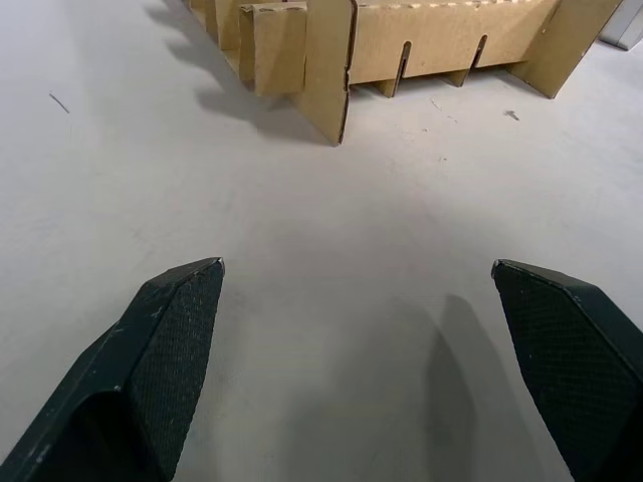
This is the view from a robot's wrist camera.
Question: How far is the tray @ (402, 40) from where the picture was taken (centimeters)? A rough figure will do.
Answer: 17 cm

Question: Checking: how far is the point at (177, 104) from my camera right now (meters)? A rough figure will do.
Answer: 0.15 m

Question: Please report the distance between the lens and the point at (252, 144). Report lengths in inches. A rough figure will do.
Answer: 6 in

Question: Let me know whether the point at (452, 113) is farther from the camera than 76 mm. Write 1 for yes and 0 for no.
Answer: 1

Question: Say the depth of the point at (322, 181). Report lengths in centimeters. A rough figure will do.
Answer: 13 cm

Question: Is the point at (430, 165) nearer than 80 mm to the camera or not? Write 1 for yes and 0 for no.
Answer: 0

